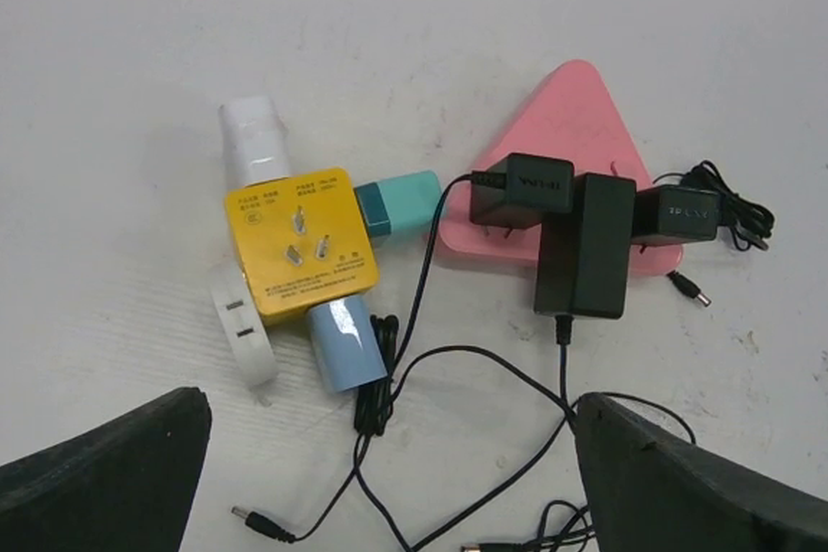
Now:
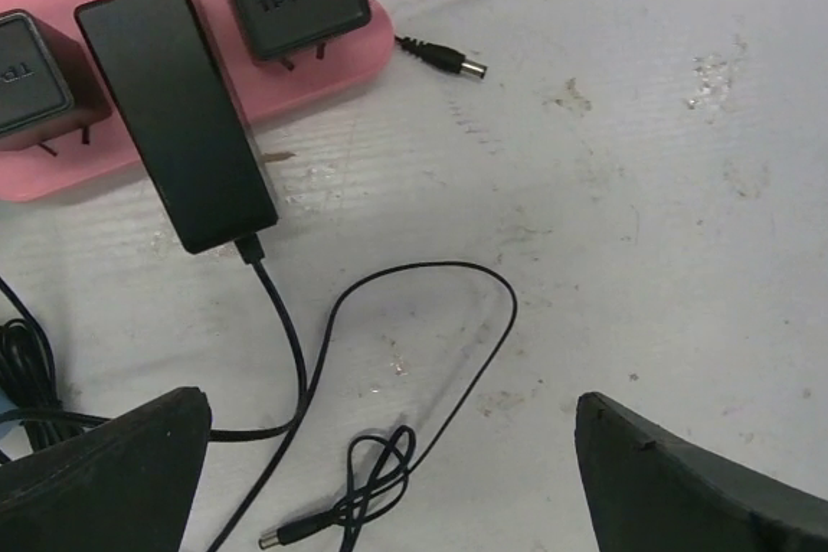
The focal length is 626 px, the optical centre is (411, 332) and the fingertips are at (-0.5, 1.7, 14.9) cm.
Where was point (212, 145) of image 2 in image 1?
[615, 262]
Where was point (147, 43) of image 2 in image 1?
[611, 201]
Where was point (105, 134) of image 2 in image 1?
[518, 238]
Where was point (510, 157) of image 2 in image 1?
[704, 360]
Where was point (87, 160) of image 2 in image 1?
[503, 246]
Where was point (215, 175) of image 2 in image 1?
[608, 278]
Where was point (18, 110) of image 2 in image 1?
[543, 201]
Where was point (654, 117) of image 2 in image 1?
[794, 374]
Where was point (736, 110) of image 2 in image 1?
out of view
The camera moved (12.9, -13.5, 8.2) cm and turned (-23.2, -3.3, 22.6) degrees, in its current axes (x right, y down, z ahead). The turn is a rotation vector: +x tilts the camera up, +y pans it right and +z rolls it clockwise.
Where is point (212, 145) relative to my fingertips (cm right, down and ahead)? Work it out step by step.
Match in image 1: (615, 262)
Lens distortion: small
Without the rotation = (615, 262) rotated by (23.2, 3.3, -22.6) degrees = (587, -124)
Disparity in x = 587 - 212 = 375 px
Pixels from centre = 587 - 411 = 176 px
Depth = (focal length * move right - pixels from centre * move ahead) / disparity = (626 * 12.9 - 176 * 8.2) / 375 = (8075.4 - 1443.2) / 375 = 6632.2 / 375 = 17.7 cm
Right of the camera = (x - centre x) * depth / focal length = (212 - 411) * 17.7 / 626 = -5.6 cm
Down from the camera = (y - centre y) * depth / focal length = (145 - 332) * 17.7 / 626 = -5.3 cm
From the fingertips = (right, down, depth) - fingertips = (-5.6, -5.3, 17.7) - (-0.5, 1.7, 14.9) = (-5.1, -7.0, 2.8) cm
Is that point where the fingertips would close? no
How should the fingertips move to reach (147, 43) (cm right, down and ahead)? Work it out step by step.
Match in image 1: (611, 201)
Lens distortion: small
Without the rotation = (611, 201) rotated by (23.2, 3.3, -22.6) degrees = (561, -207)
Disparity in x = 561 - 147 = 414 px
Pixels from centre = 561 - 411 = 150 px
Depth = (focal length * move right - pixels from centre * move ahead) / disparity = (626 * 12.9 - 150 * 8.2) / 414 = (8075.4 - 1230) / 414 = 6845.4 / 414 = 16.5 cm
Right of the camera = (x - centre x) * depth / focal length = (147 - 411) * 16.5 / 626 = -7.0 cm
Down from the camera = (y - centre y) * depth / focal length = (43 - 332) * 16.5 / 626 = -7.6 cm
From the fingertips = (right, down, depth) - fingertips = (-7.0, -7.6, 16.5) - (-0.5, 1.7, 14.9) = (-6.5, -9.3, 1.6) cm
Is that point where the fingertips would close? no
